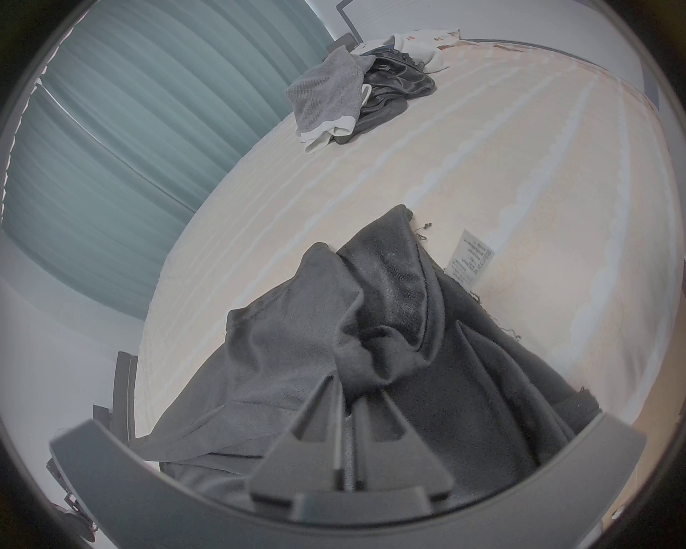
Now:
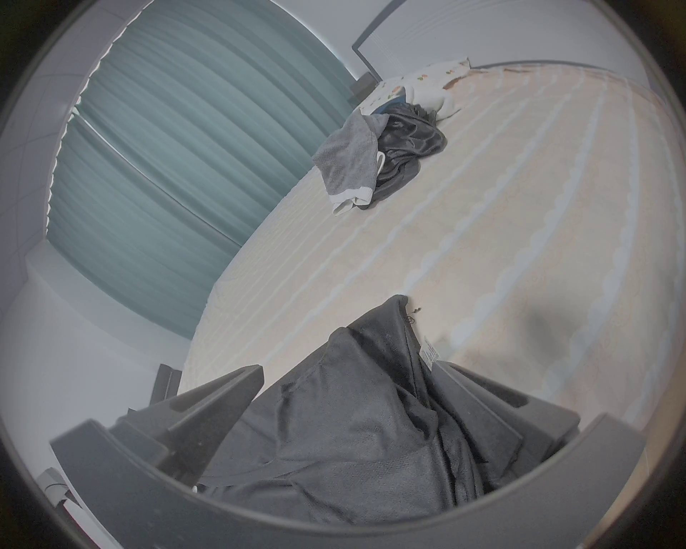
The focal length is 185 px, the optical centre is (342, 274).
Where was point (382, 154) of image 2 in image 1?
[368, 86]
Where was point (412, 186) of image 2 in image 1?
[400, 119]
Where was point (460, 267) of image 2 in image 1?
[471, 181]
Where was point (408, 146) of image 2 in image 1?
[396, 84]
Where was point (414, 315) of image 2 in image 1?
[423, 232]
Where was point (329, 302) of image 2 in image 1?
[303, 236]
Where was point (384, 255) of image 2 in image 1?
[373, 177]
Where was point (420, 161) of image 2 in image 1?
[408, 101]
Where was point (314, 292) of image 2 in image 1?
[282, 230]
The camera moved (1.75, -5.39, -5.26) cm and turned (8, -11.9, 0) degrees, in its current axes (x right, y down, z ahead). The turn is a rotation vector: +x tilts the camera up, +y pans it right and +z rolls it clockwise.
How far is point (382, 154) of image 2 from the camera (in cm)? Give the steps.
In image 1: (368, 86)
Lens distortion: too large to triangulate
Depth by eye ≈ 29.3 cm
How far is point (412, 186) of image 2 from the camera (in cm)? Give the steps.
In image 1: (400, 119)
Lens distortion: too large to triangulate
Depth by eye ≈ 28.0 cm
